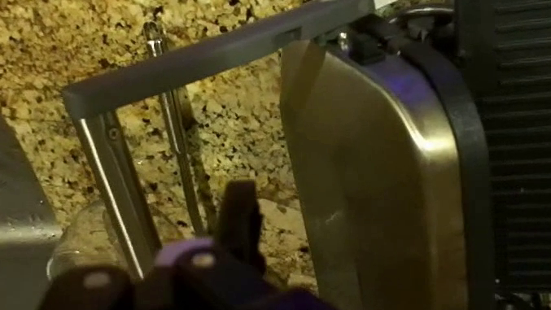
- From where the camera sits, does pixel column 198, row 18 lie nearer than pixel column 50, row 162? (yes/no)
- yes
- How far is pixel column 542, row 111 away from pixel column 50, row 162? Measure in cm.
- 52.4cm
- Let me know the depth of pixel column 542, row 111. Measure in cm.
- 42.0cm
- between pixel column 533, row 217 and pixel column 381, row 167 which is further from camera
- pixel column 533, row 217
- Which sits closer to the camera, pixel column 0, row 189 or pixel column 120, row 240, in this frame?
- pixel column 120, row 240
